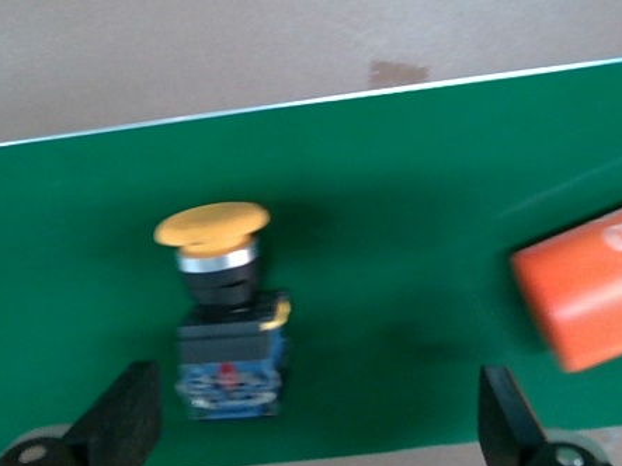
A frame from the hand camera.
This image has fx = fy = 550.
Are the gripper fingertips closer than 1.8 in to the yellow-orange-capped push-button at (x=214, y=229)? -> No
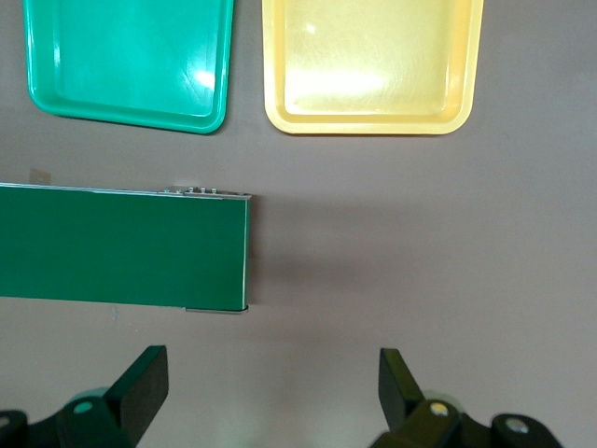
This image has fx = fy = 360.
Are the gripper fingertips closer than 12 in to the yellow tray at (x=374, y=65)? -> No
